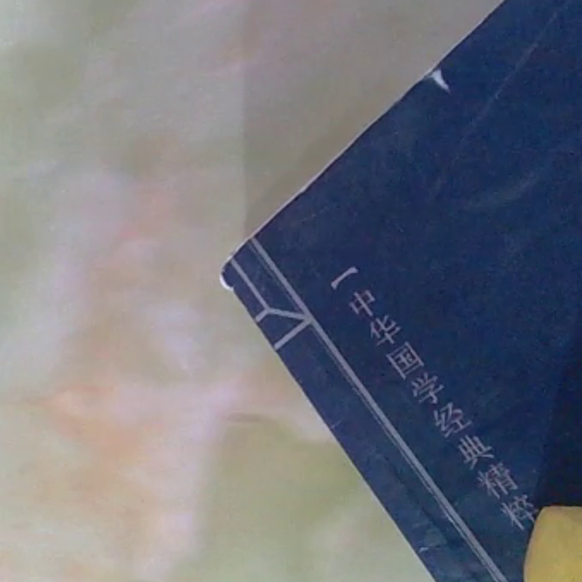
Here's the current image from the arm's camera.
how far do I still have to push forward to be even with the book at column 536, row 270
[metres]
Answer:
0.018 metres
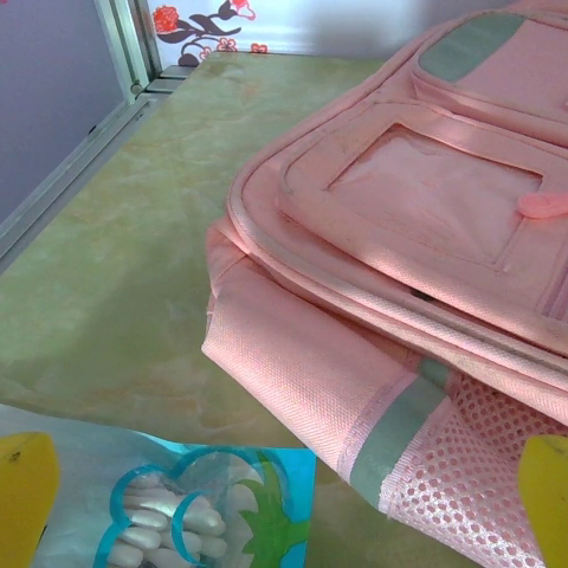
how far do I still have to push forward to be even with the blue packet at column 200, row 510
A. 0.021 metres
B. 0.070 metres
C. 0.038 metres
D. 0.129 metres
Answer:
A.
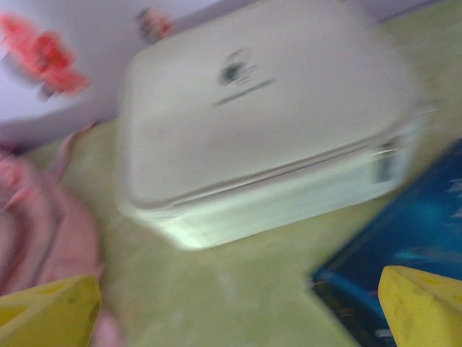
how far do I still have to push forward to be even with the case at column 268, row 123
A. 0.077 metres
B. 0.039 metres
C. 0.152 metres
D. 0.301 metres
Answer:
C.
